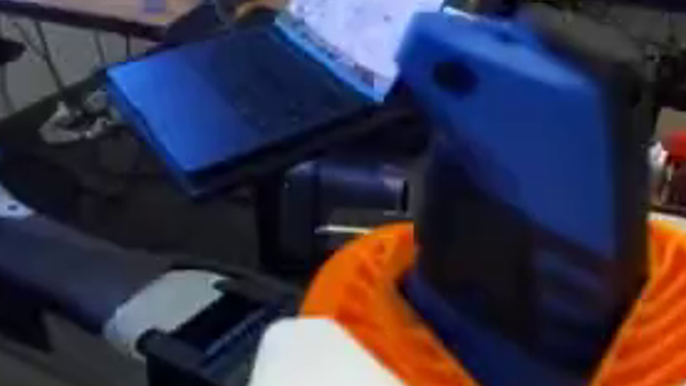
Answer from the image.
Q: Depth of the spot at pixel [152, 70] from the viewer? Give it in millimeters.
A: about 1174mm
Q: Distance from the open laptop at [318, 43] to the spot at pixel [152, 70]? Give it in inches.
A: about 8.0in
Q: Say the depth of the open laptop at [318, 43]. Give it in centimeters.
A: about 119.3cm
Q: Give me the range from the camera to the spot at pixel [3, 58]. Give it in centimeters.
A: about 184.9cm
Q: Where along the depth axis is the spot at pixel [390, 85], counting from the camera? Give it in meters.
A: about 1.066m
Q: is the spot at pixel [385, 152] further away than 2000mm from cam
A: no
